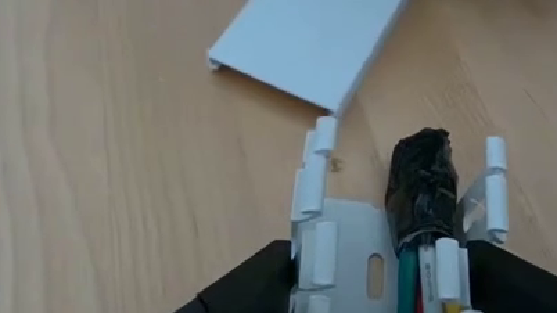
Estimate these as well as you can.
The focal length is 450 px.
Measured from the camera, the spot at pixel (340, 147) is 6 in away.
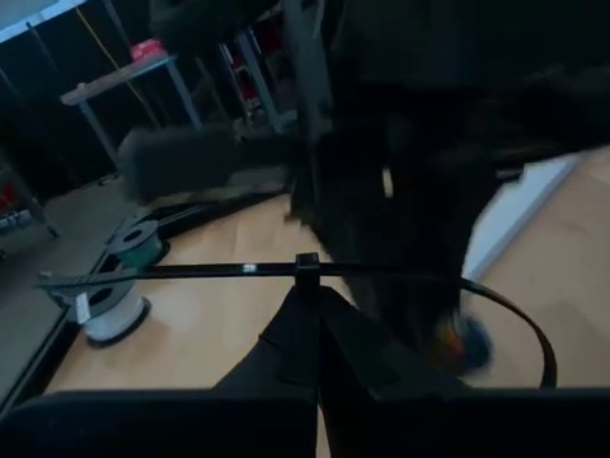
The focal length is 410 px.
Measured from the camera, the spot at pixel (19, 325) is 86 in away.
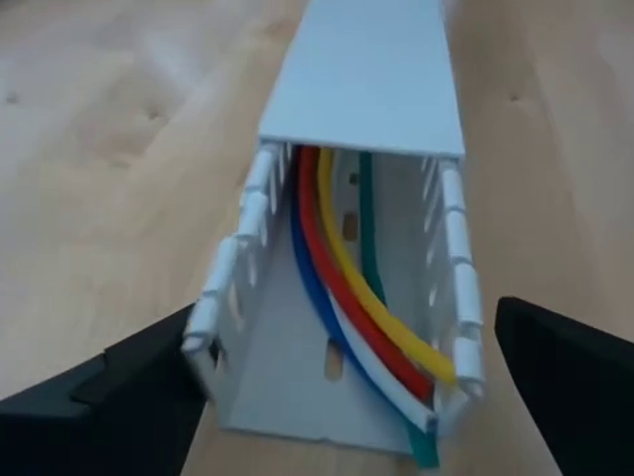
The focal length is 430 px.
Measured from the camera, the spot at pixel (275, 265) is 5 in away.
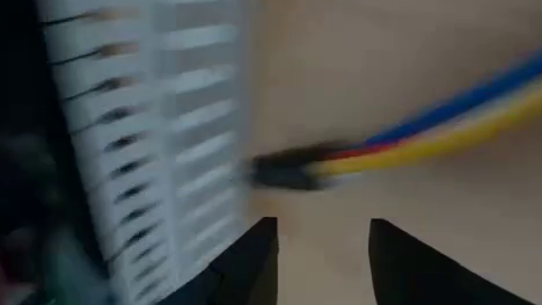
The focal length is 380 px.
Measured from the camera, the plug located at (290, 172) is 5 in away.
